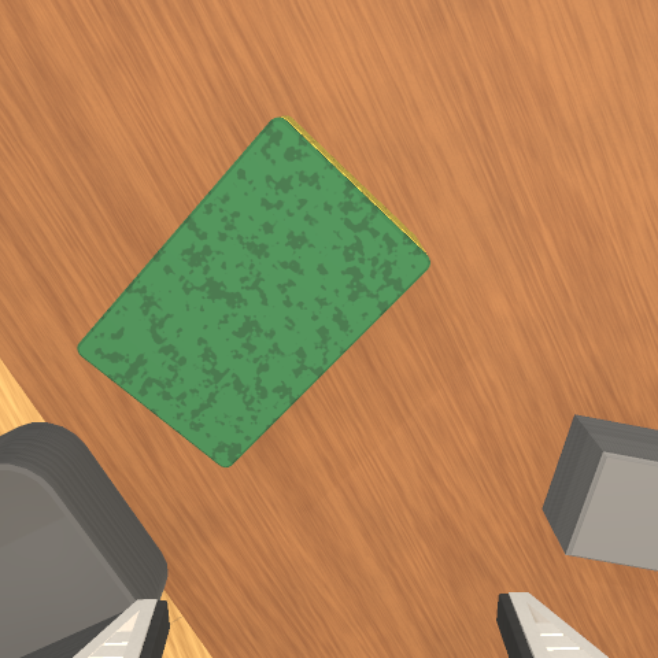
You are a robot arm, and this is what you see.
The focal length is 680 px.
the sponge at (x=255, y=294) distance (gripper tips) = 3.9 in
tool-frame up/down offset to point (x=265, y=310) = 1.7 in up
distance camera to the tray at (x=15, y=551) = 11.1 in
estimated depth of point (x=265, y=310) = 8.4 in
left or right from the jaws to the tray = left
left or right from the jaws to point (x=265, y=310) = left
